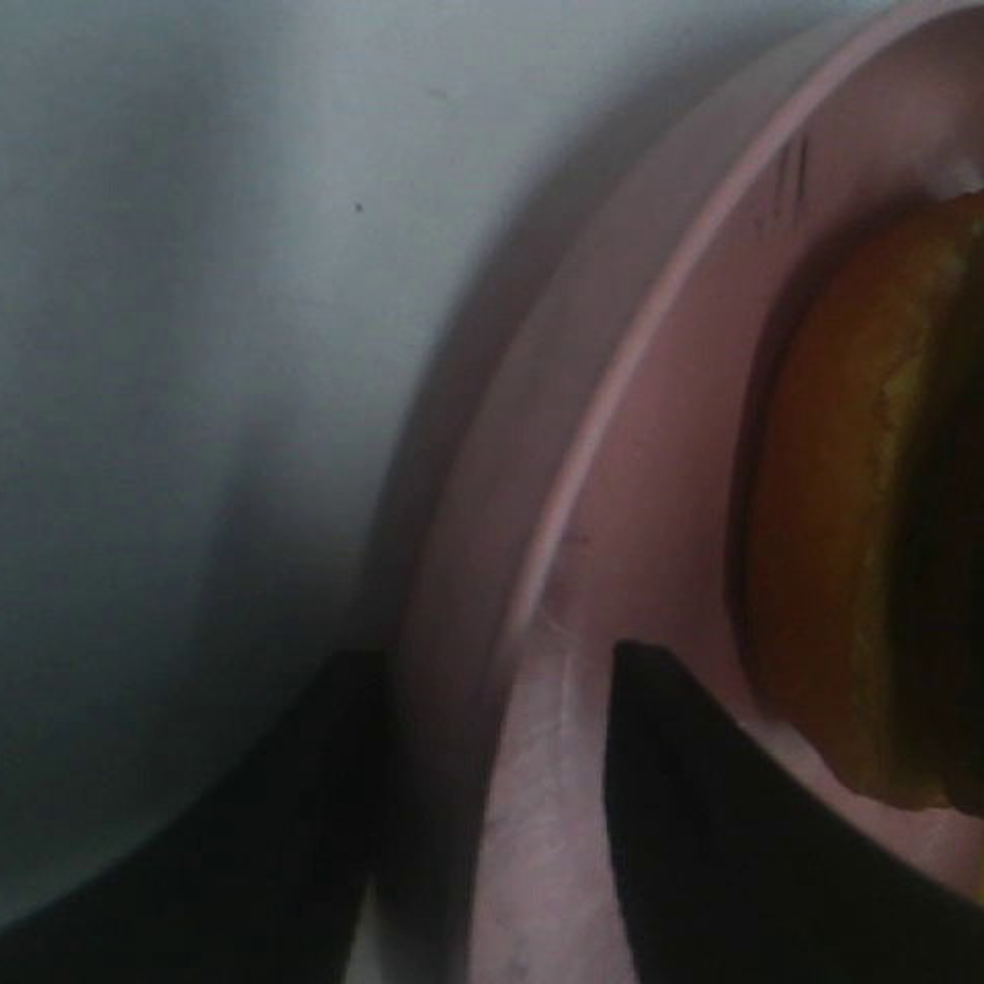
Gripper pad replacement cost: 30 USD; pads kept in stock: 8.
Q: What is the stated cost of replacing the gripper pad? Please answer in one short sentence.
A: The stated replacement cost is 30 USD.
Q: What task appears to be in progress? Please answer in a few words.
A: Possibly grasping the pink dish by its rim.
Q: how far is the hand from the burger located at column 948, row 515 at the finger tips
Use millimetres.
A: 71 mm
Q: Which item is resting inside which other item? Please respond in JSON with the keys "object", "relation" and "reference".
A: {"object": "burger-like item", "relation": "in", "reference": "pink dish"}
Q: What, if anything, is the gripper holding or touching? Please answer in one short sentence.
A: The gripper's jaws are open on either side of the pink dish's rim, and it does not appear to be holding anything firmly.
